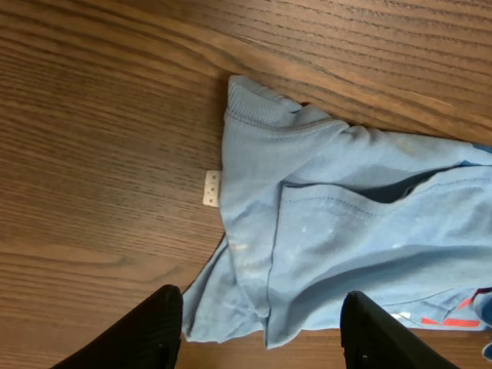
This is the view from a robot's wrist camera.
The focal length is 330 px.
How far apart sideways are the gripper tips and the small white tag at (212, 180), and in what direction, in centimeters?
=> About 3.2 cm left, I think.
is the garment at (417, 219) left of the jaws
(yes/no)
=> no
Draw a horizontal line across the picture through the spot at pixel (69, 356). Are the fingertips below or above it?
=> The fingertips appear above the spot at pixel (69, 356) in the picture.
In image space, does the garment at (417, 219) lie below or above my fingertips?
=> The garment at (417, 219) appears above the fingertips in the 2D image.
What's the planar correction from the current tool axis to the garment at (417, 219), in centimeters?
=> Shift 10.4 cm right and 4.7 cm down.
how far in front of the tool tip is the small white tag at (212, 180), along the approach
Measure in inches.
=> Still 4.8 in.
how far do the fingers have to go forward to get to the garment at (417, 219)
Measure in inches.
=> It's 4.7 in.
